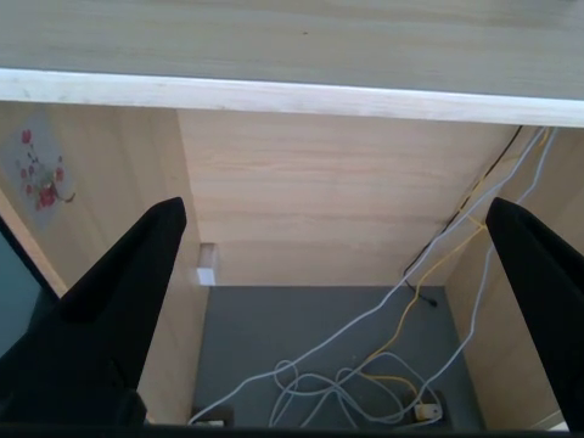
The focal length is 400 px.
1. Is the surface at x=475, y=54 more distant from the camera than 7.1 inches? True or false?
true
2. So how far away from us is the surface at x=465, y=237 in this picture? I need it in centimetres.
Depth: 112.0 centimetres.
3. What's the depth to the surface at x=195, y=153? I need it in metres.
The camera is 0.898 metres from the surface at x=195, y=153.
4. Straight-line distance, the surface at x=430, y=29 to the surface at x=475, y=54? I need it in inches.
Around 1.7 inches.
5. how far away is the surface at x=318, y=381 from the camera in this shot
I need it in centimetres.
110.3 centimetres from the camera.
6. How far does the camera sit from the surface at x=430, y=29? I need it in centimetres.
Maybe 28.0 centimetres.
